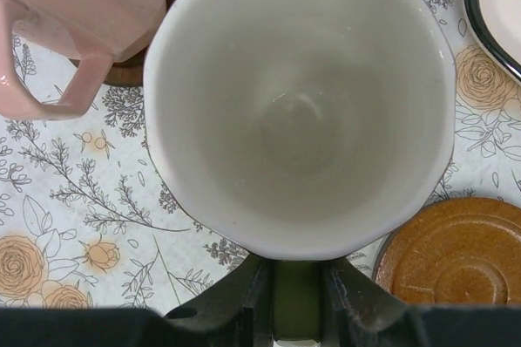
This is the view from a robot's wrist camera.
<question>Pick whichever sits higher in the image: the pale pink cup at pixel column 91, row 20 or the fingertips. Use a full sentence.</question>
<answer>The pale pink cup at pixel column 91, row 20 is higher in the image.</answer>
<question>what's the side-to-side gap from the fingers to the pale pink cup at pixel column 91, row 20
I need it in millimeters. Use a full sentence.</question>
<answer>Relative to the jaws, the side-to-side position of the pale pink cup at pixel column 91, row 20 is 85 millimeters left.</answer>
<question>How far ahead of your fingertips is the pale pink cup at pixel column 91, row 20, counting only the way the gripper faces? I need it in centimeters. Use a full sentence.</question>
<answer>In the gripper's forward direction, the gap from the tips to the pale pink cup at pixel column 91, row 20 measures 7.2 centimeters.</answer>
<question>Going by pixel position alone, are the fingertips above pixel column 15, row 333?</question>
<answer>Yes.</answer>
